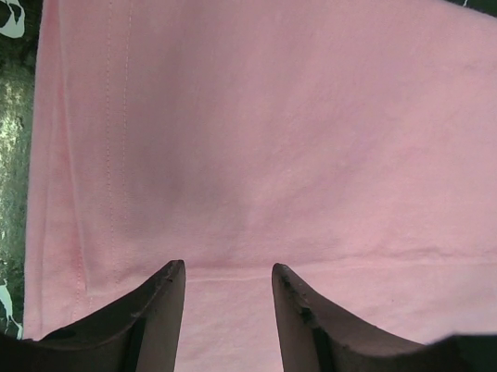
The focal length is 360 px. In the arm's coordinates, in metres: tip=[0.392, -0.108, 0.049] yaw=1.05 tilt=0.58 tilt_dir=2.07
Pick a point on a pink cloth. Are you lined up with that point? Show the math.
Pink cloth: pixel (339, 140)
Going straight down, the gripper lands at: (206, 237)
Offset right in the image ≈ 0.070 m
Offset up in the image ≈ 0.046 m
Image right, in the arm's axes = (cos(yaw), sin(yaw)) = (cos(1.05), sin(1.05)) = (0.498, 0.867)
Image up, in the arm's axes = (-sin(yaw), cos(yaw)) = (-0.867, 0.498)
Move = offset right * image right + offset up * image up = 0.070 * (0.498, 0.867) + 0.046 * (-0.867, 0.498) = (-0.005, 0.084) m
Goal = tip + move = (0.392, -0.108) + (-0.005, 0.084) = (0.387, -0.024) m
Length of the move = sqrt((-0.005)^2 + 0.084^2) = 0.084 m
Lined up (within 0.02 m)? 0.084 >= 0.02, so no
